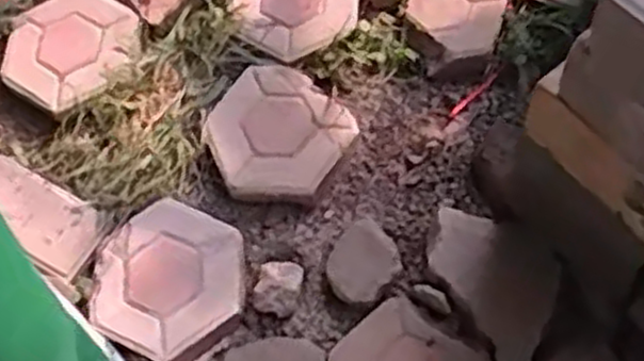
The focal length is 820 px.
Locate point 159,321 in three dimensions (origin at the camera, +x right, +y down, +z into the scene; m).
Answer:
(-0.209, 0.180, 1.090)

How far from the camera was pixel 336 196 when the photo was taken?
115.0 centimetres

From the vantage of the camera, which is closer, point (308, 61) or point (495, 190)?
point (495, 190)

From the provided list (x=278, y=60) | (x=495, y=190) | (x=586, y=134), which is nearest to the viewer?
(x=586, y=134)

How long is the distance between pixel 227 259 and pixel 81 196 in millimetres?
235

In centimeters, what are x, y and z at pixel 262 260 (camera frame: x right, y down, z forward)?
(-8.0, 10.8, 113.6)

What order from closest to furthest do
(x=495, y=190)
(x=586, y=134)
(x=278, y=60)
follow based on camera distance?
1. (x=586, y=134)
2. (x=495, y=190)
3. (x=278, y=60)

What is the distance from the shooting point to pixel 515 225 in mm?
1061

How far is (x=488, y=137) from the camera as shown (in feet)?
3.803

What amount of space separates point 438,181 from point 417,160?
0.045 meters

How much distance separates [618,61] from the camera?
706mm

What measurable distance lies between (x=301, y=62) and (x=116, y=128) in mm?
285

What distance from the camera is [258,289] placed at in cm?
107.8

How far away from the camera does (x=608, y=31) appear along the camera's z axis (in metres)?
0.696

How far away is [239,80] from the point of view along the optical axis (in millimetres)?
1189

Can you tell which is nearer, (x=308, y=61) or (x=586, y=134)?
(x=586, y=134)

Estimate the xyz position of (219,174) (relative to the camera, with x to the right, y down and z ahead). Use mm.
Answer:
(-143, -10, 1160)

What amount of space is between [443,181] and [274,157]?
239 millimetres

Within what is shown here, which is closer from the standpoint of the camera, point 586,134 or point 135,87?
point 586,134

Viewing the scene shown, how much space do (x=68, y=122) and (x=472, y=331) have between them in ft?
2.112

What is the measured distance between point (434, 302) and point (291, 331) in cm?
19.1

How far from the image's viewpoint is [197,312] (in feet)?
3.561

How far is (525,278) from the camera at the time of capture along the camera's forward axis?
999 millimetres
